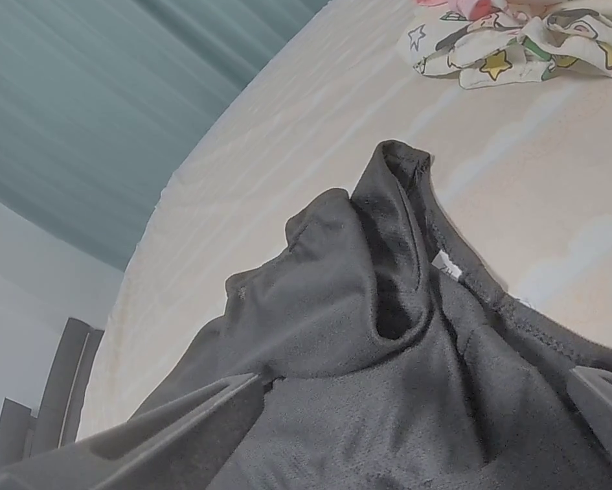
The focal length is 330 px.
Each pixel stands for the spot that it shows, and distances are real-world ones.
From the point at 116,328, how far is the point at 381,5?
36.36 inches

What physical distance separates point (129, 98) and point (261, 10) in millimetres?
815

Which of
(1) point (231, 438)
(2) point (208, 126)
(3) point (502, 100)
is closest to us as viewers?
(1) point (231, 438)

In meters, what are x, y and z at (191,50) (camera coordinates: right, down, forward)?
(-0.577, -0.871, 1.435)

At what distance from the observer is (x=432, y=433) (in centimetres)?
11.0

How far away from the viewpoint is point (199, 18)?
52.27 inches

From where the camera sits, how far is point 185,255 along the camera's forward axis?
1.826 feet

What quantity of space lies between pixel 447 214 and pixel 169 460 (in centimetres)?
15.6

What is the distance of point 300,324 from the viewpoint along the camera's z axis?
0.182 metres

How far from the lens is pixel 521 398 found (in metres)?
0.091

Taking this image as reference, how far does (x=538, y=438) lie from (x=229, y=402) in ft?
0.304

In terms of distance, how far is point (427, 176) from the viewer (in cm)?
18.6

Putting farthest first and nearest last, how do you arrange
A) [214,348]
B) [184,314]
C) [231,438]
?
[184,314] > [214,348] > [231,438]

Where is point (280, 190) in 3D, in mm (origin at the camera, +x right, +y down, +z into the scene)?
(-28, -57, 363)

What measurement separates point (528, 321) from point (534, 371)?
0.022 meters

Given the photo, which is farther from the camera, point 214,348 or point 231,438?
point 214,348

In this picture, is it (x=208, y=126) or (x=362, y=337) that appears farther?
(x=208, y=126)

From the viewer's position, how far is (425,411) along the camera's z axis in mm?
115

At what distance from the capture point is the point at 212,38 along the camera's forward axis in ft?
4.570

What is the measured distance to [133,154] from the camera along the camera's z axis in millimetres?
1875

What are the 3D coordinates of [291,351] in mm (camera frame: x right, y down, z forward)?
(-9, 57, 182)

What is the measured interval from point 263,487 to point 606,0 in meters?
0.312

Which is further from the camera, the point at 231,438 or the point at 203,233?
the point at 203,233
